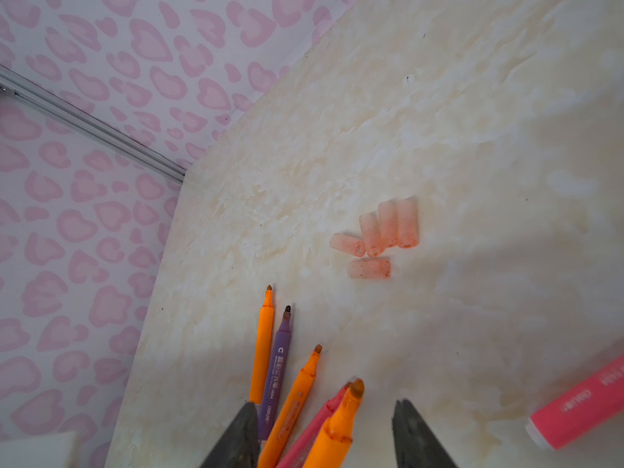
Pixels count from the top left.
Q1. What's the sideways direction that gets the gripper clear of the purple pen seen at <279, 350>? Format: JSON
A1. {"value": "right"}

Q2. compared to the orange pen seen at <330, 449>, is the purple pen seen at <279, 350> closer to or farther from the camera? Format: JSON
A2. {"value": "farther"}

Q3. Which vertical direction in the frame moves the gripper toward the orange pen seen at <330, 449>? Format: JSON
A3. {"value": "down"}

